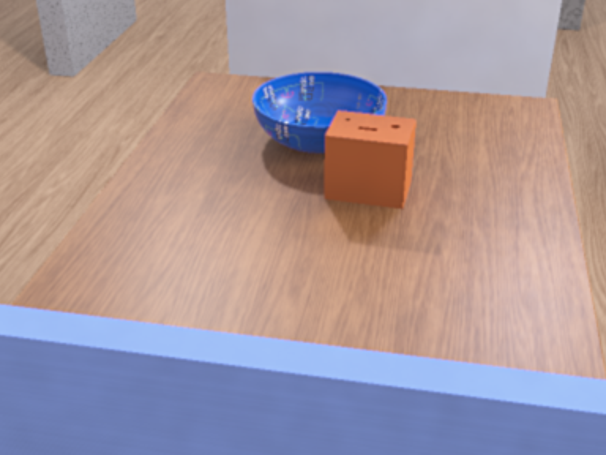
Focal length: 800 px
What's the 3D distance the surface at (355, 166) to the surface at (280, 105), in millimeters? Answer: 221 millimetres
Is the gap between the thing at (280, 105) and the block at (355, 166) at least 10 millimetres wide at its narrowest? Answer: No
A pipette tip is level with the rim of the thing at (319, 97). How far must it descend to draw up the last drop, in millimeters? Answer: 49 millimetres
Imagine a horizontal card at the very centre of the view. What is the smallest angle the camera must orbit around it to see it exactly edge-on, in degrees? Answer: 33 degrees
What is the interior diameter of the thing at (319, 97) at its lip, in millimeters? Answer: 157 millimetres
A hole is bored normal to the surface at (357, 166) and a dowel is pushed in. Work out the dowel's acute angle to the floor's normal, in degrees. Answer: 90 degrees
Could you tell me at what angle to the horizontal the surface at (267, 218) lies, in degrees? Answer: 0 degrees
